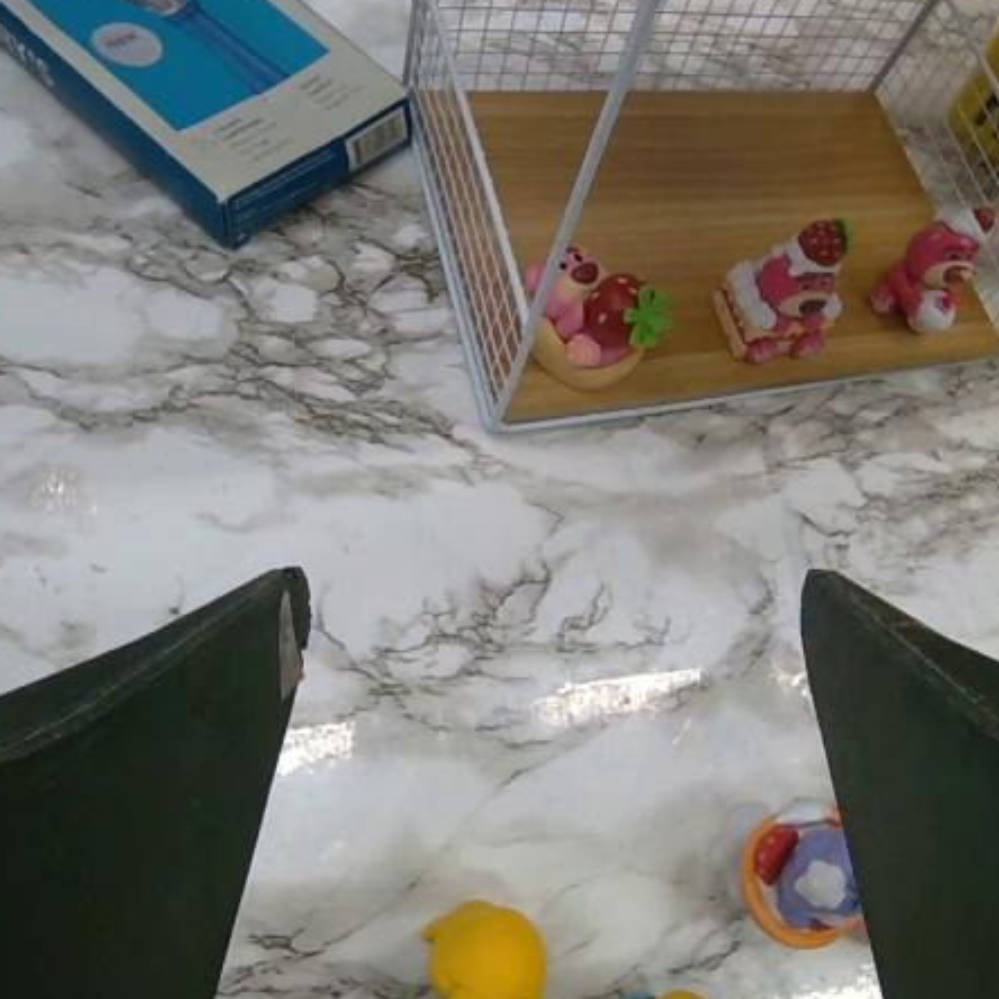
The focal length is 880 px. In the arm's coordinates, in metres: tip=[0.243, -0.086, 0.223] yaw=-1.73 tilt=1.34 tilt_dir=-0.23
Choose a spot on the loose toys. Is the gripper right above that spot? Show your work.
Loose toys: at (484, 955)
Spot straight below the gripper: (428, 767)
Offset right in the image ~ 0.017 m
Offset up in the image ~ -0.061 m
Image right, in the arm's axes = (cos(yaw), sin(yaw)) = (cos(-1.73), sin(-1.73)) = (-0.159, -0.987)
Image up, in the arm's axes = (-sin(yaw), cos(yaw)) = (0.987, -0.159)
Move = offset right * image right + offset up * image up = 0.017 * (-0.159, -0.987) + (-0.061) * (0.987, -0.159) = (-0.063, -0.007) m
New position = tip + move = (0.243, -0.086) + (-0.063, -0.007) = (0.180, -0.093) m
Length of the move = sqrt((-0.063)**2 + (-0.007)**2) = 0.063 m
Lined up (within 0.02 m)? 0.063 >= 0.02, so no
